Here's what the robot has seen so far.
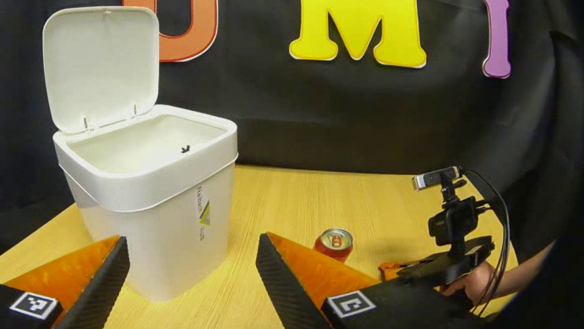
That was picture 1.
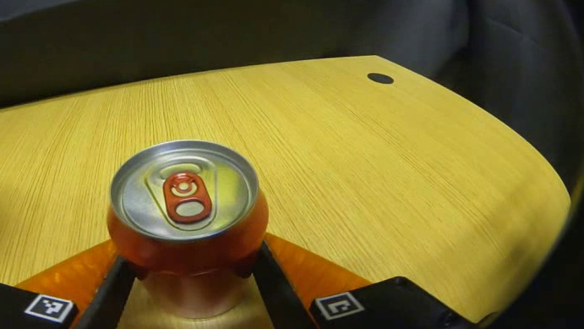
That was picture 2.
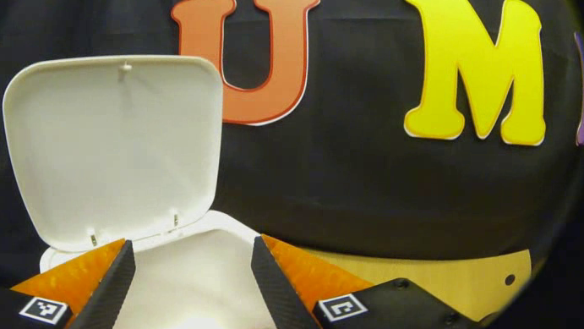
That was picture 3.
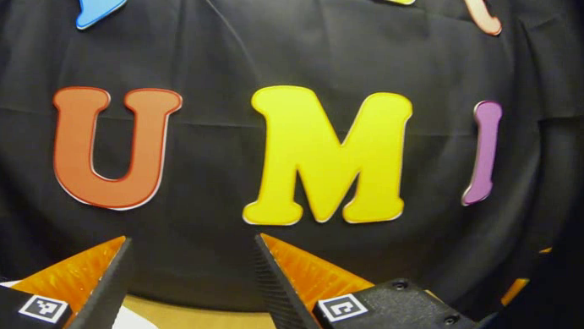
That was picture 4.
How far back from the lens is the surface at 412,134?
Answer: Depth: 56.5 cm.
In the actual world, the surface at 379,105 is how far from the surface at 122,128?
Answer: It comes to 53.9 cm.
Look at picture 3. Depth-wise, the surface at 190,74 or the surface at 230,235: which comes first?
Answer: The surface at 190,74 is closer to the camera.
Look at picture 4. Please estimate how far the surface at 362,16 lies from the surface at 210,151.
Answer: Roughly 49.8 cm.
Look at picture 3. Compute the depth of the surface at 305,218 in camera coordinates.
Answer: Estimated at 54.8 cm.
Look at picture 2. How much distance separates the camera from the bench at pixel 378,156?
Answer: Estimated at 28.5 cm.
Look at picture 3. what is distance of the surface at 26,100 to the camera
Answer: 10.4 cm from the camera.
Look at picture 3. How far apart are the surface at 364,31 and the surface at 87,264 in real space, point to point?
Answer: About 48.1 cm apart.
